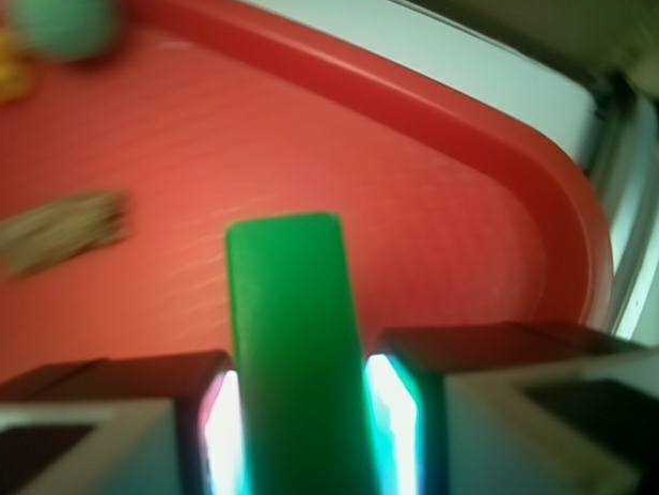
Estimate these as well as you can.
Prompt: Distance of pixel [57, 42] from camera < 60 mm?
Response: No.

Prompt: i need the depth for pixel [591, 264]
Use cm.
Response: About 12.5 cm.

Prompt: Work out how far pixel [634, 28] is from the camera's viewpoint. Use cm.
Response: About 12.1 cm.

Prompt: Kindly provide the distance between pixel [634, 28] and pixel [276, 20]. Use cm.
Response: About 13.6 cm.

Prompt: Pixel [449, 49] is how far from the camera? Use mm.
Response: About 148 mm.

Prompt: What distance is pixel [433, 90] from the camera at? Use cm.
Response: About 12.4 cm.

